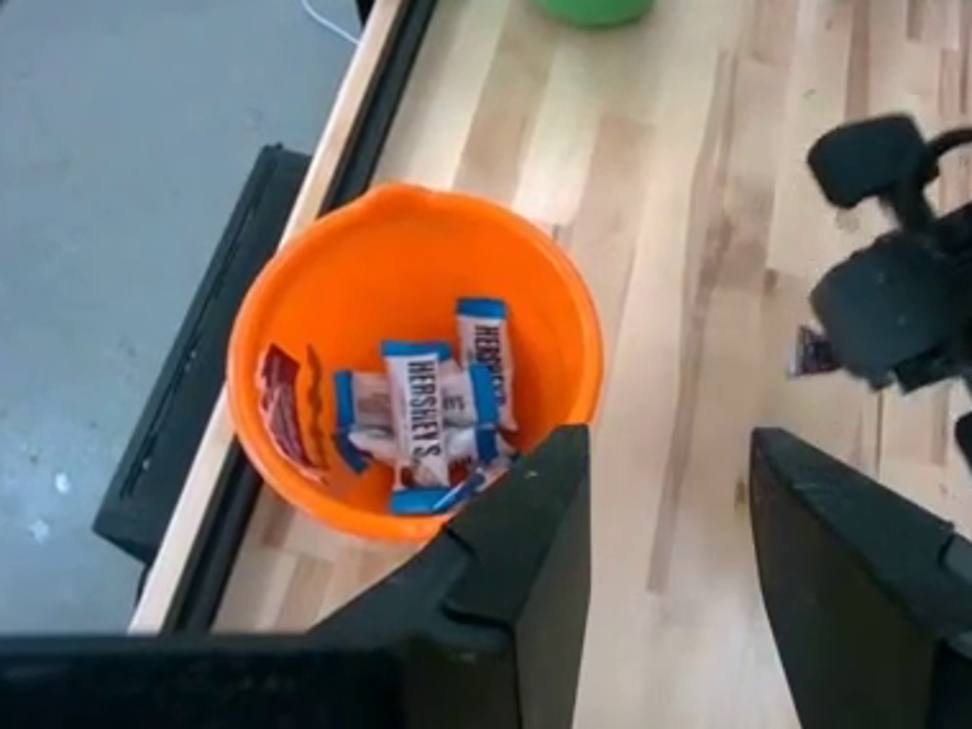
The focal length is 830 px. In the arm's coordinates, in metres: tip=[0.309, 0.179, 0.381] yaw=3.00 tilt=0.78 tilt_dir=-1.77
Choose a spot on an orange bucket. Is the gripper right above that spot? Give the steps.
Orange bucket: pixel (361, 285)
Spot straight below the gripper: (580, 643)
Error right in the picture ~ -0.122 m
Error up in the picture ~ 0.173 m
Picture right, in the arm's axes = (cos(yaw), sin(yaw)) = (cos(3.00), sin(3.00)) = (-0.990, 0.141)
Picture up, in the arm's axes = (-sin(yaw), cos(yaw)) = (-0.141, -0.990)
Move = error right * picture right + error up * picture up = -0.122 * (-0.990, 0.141) + 0.173 * (-0.141, -0.990) = (0.096, -0.188) m
New position = tip + move = (0.309, 0.179) + (0.096, -0.188) = (0.405, -0.009) m
Distance to move = sqrt(0.096**2 + (-0.188)**2) = 0.211 m
Lined up (within 0.02 m)? 0.211 >= 0.02, so no
